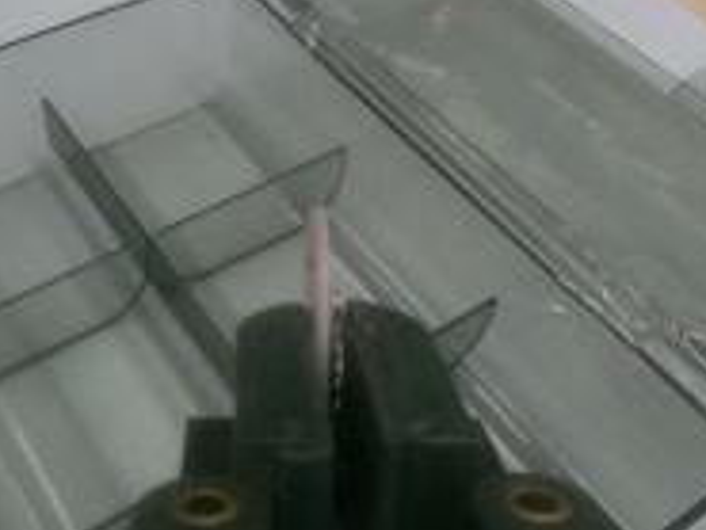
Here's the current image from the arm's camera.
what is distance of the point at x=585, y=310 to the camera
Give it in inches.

7.0 in.

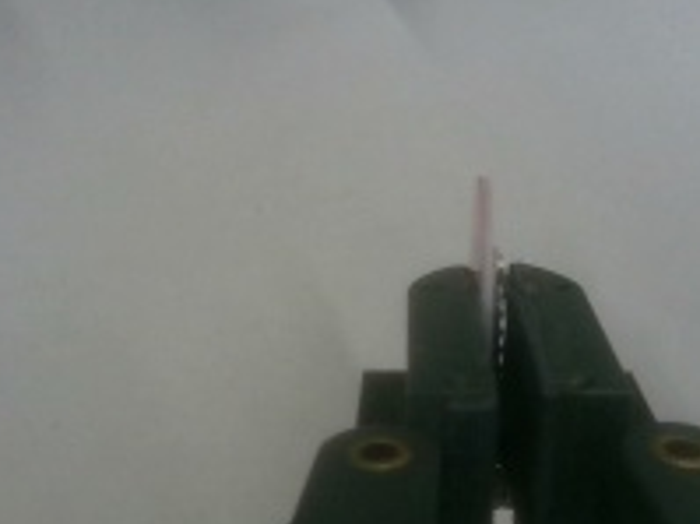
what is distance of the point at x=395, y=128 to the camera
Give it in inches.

7.8 in.

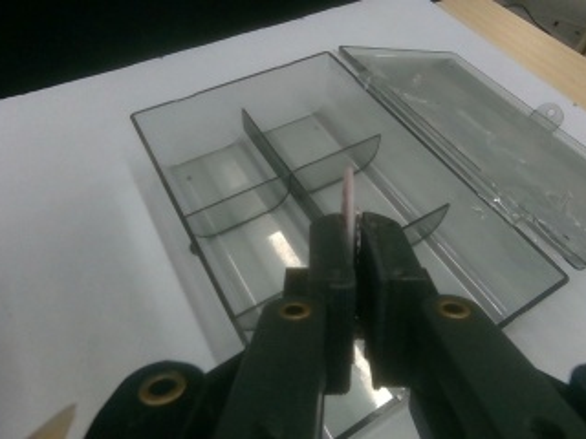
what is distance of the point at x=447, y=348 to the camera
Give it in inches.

2.3 in.

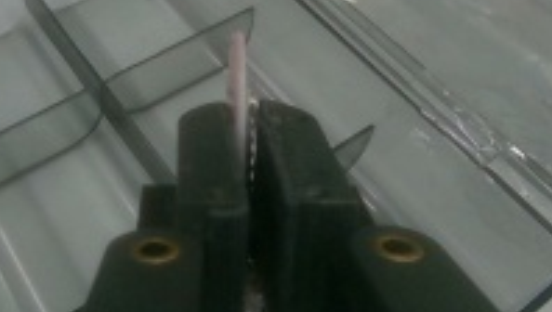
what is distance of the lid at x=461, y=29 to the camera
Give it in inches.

9.7 in.

